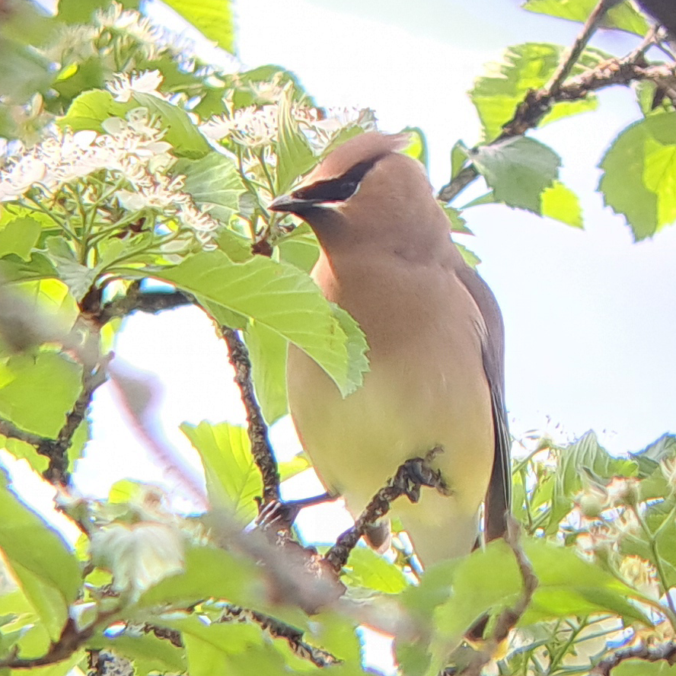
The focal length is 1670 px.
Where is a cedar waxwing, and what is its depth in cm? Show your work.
Pixel: (404, 352)
Opposite edges: (358, 135), (443, 558)
Span in pixels = √((443 - 358)² + (558 - 135)²) = 431 px
Physical span ≈ 12.3 cm
Depth = focal length · physical span / span in pixels = 1670 · 12.3 / 431 = 47.7 cm
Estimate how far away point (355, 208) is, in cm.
47.4
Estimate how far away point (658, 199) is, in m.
0.472
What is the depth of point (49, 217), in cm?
37.5
